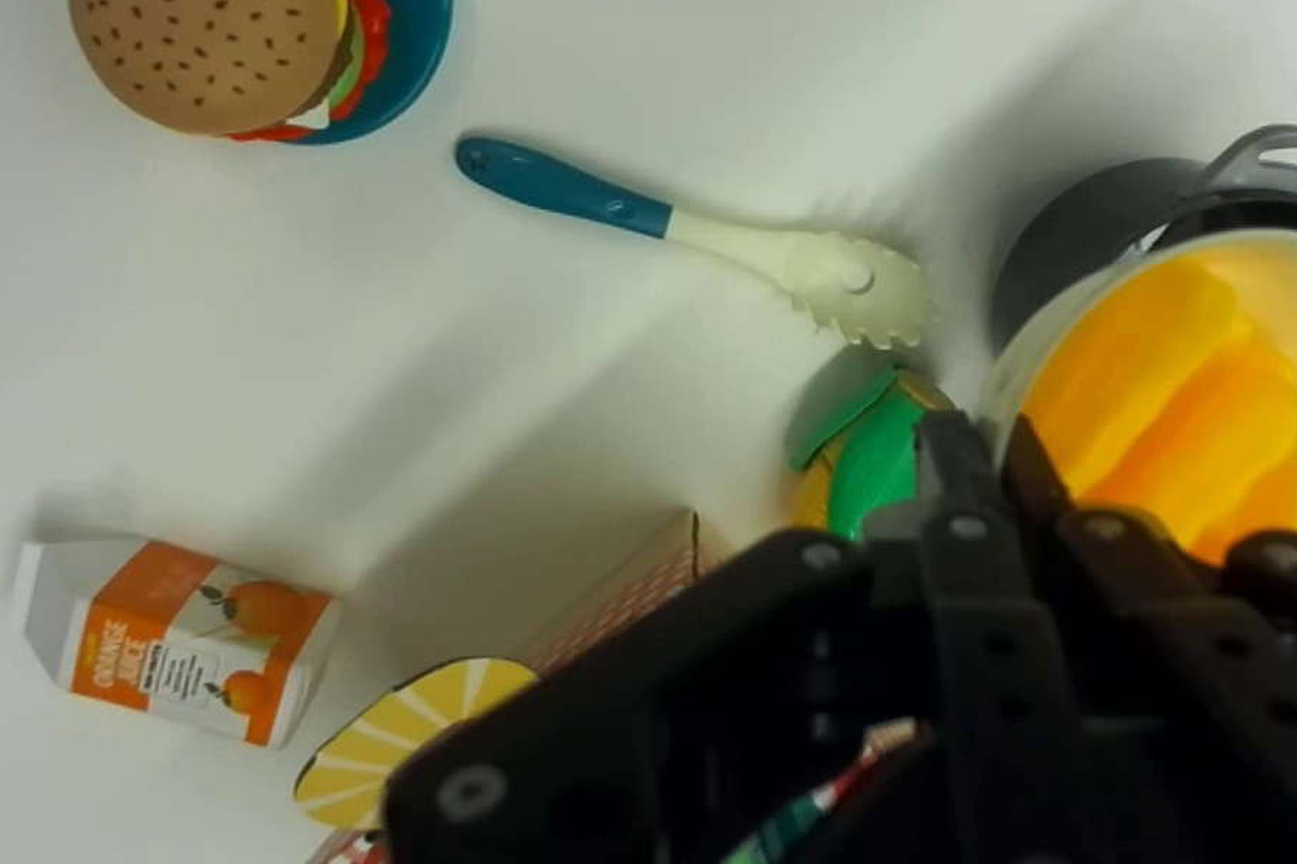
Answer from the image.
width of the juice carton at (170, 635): 2.2 in
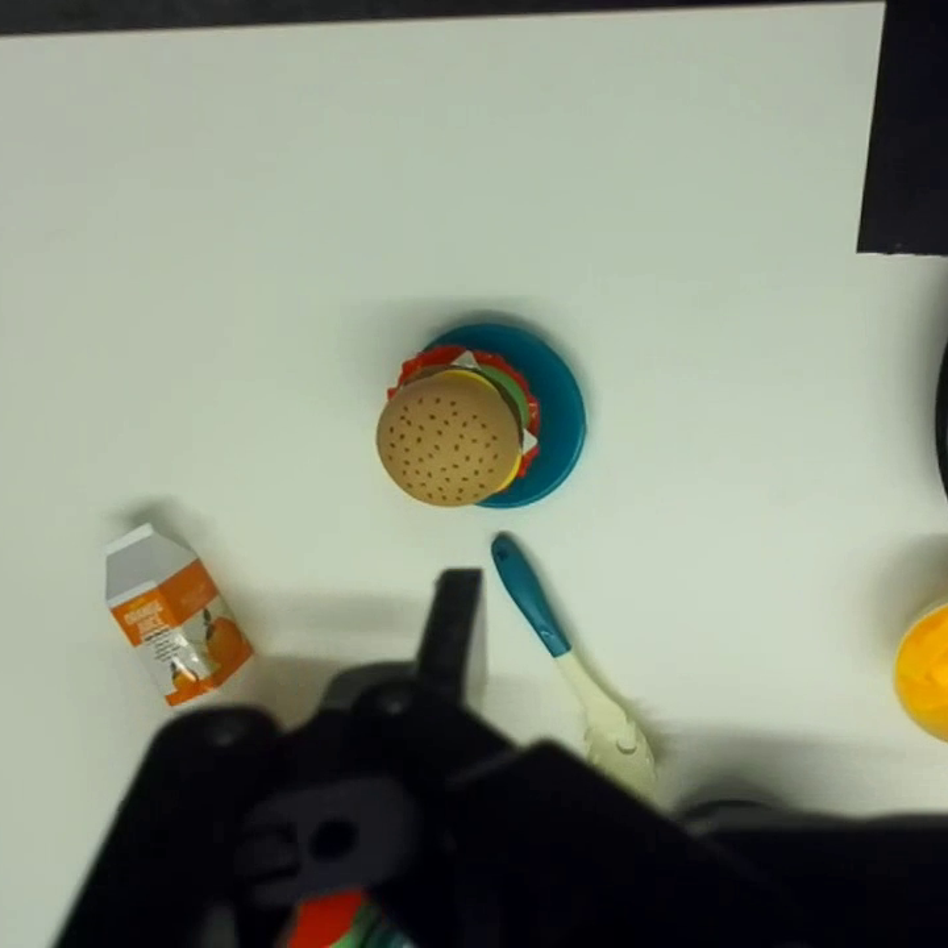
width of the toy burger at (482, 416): 4.1 in
